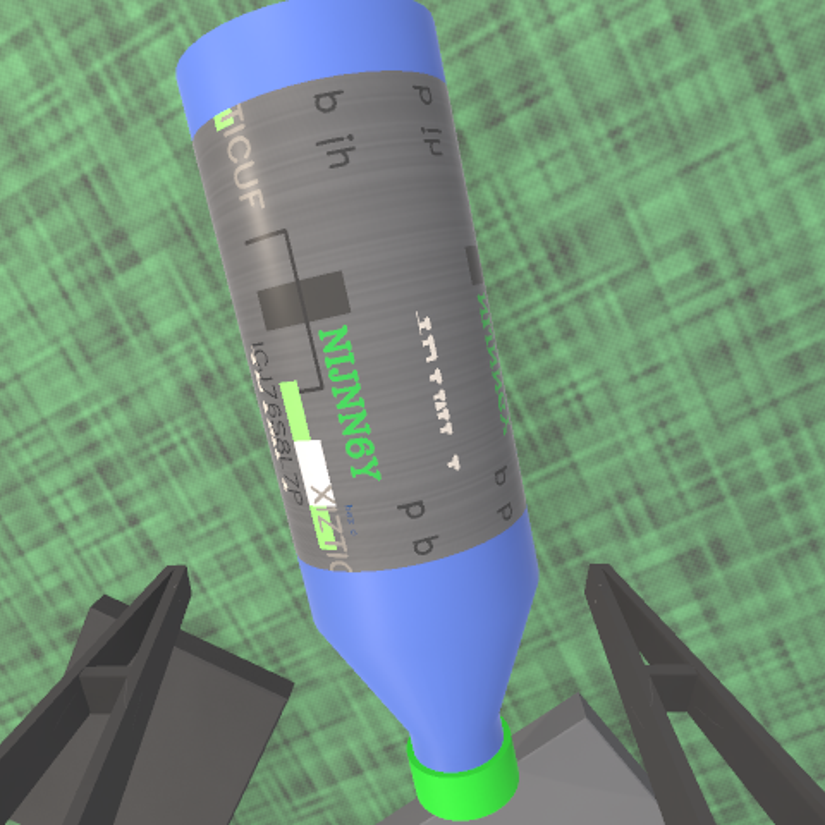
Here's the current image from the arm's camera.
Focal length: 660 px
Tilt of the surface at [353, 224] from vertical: 78°
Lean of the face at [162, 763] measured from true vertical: 90°
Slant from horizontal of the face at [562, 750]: 0°
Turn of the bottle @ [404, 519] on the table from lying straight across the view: 78°
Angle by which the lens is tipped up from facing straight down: 11°
